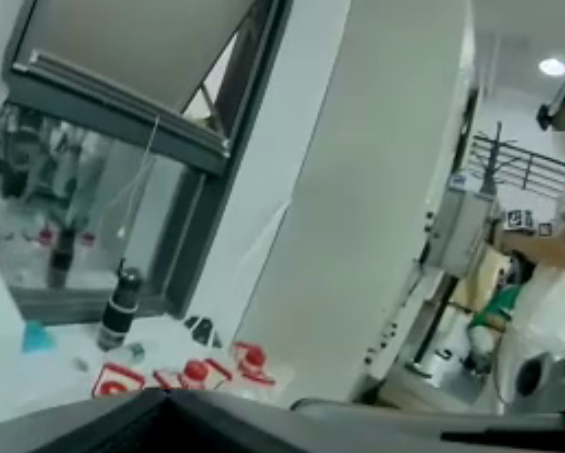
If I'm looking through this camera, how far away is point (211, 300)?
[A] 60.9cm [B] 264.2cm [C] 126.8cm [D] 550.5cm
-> [C] 126.8cm
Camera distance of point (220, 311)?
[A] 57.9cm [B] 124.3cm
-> [B] 124.3cm
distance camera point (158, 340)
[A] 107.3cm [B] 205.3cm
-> [A] 107.3cm
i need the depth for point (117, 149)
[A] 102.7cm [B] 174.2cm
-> [A] 102.7cm
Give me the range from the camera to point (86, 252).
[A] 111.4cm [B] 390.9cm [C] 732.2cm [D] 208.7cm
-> [A] 111.4cm
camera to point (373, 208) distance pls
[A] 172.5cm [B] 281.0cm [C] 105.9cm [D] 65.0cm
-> [C] 105.9cm
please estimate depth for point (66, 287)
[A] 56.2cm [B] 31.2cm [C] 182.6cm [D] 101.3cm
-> [D] 101.3cm
